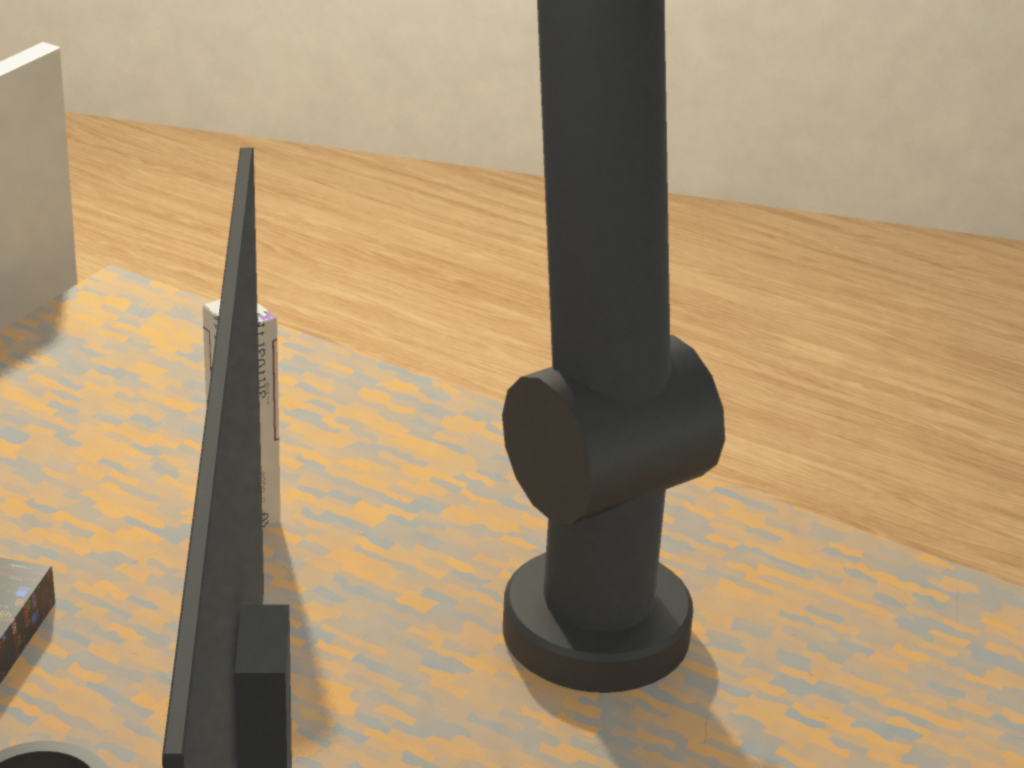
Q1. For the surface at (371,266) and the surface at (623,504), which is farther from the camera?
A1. The surface at (371,266).

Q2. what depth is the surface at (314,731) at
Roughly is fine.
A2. About 5 feet.

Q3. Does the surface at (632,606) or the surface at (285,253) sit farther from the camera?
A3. The surface at (285,253).

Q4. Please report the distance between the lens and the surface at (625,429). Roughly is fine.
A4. About 5 feet.

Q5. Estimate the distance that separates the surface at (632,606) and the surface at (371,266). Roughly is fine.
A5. About 7 feet.

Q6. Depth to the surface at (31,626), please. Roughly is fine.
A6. About 5 feet.

